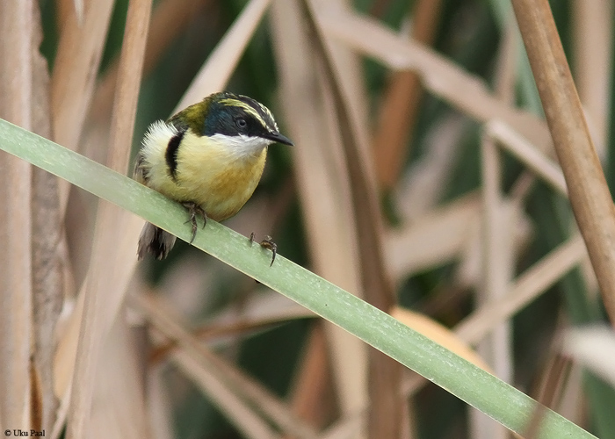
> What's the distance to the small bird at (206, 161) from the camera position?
About 40.2 centimetres.
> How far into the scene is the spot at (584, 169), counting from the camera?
Its depth is about 33.5 centimetres.
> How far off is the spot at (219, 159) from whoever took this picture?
The depth is 40.4 centimetres.
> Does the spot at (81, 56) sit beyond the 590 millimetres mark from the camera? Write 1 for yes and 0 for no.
0
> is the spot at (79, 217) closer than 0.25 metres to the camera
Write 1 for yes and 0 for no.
0
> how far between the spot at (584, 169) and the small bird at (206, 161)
Close to 13.9 centimetres.
